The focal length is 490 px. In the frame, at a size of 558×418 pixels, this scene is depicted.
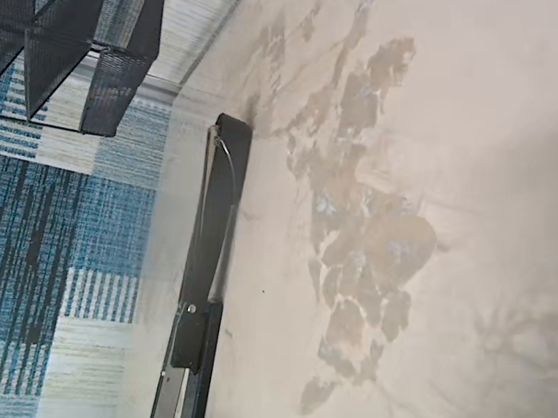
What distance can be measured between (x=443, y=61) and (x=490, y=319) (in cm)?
9.6

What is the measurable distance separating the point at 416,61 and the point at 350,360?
125 mm

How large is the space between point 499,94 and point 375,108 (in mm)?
77

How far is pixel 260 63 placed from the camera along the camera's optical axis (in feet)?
1.36

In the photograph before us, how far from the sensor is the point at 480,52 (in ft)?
0.57

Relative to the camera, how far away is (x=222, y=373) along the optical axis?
36.1 centimetres

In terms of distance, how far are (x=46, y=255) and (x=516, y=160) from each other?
77.3 centimetres

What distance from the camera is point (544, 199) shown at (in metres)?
0.14

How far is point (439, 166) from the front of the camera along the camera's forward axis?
183 mm

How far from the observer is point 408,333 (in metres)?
0.18

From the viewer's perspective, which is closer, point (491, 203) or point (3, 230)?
point (491, 203)

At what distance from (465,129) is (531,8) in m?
0.04

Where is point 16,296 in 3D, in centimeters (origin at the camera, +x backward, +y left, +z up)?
(-76.6, 38.9, -12.0)

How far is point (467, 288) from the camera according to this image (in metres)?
0.16

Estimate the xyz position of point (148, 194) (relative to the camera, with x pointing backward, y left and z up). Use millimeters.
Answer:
(-860, 221, 25)

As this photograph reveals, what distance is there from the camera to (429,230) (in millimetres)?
183

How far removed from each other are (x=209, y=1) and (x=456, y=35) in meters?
0.48

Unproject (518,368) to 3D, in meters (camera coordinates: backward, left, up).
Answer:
(-0.139, -0.068, -0.042)

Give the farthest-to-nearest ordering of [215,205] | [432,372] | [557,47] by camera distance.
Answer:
1. [215,205]
2. [432,372]
3. [557,47]

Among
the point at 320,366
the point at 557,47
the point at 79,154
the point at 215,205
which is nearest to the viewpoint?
the point at 557,47

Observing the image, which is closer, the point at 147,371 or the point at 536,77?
the point at 536,77

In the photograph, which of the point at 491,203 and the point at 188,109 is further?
the point at 188,109

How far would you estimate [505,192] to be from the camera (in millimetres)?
153
